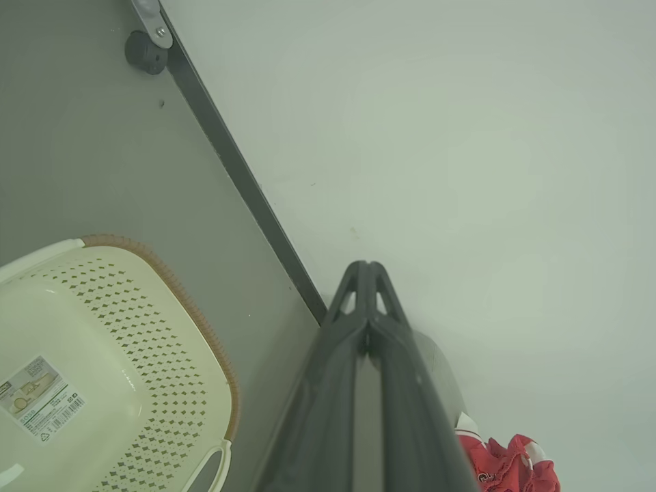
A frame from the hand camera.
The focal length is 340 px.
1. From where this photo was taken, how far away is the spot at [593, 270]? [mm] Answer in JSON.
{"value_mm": 593}
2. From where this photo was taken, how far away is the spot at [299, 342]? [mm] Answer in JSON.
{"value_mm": 831}
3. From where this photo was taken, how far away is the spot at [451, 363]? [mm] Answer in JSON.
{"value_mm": 846}
